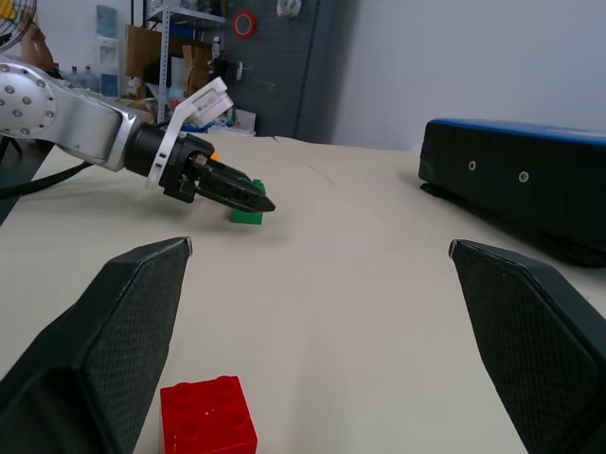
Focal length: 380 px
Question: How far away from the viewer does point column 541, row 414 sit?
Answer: About 6.5 centimeters.

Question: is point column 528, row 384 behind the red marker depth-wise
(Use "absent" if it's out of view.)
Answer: absent

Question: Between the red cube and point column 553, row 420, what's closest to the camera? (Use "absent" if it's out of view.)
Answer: Point column 553, row 420.

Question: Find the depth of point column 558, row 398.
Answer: About 6.1 centimeters.

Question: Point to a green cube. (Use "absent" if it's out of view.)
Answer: column 247, row 217

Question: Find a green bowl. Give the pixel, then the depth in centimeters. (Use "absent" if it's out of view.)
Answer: absent

